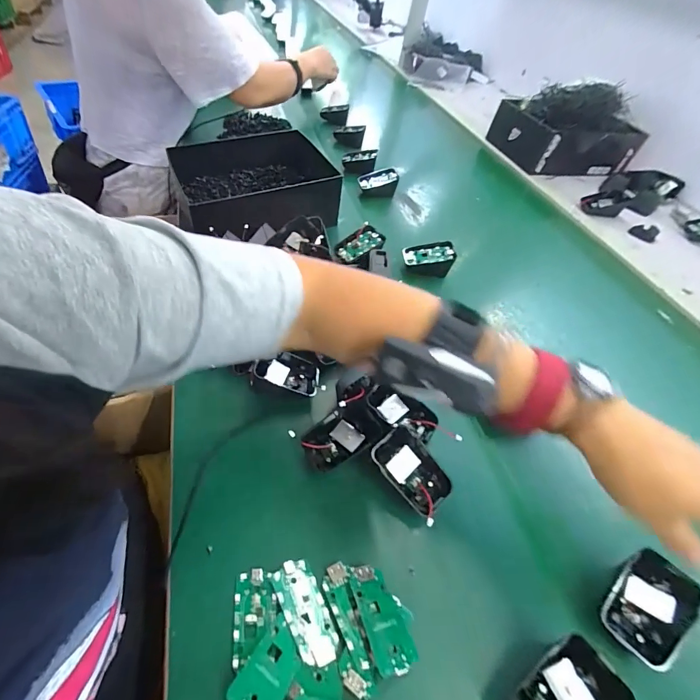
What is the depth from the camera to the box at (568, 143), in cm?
84.1
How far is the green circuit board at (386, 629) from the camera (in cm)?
28.0
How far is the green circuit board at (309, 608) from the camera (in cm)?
28.3
